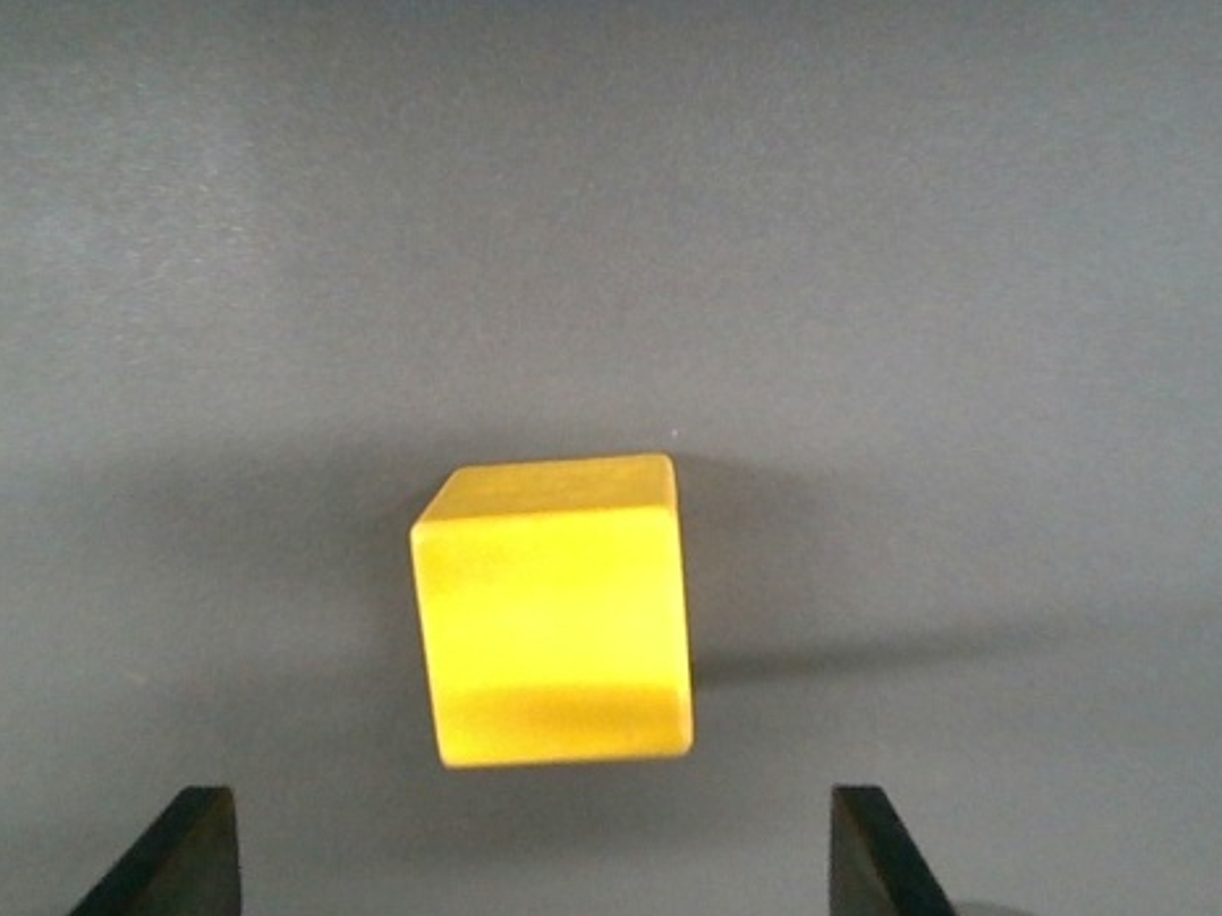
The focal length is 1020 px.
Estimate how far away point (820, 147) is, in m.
0.216
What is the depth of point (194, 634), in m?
0.246
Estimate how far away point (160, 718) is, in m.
0.251
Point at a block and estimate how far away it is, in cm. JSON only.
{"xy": [548, 616], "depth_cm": 18.4}
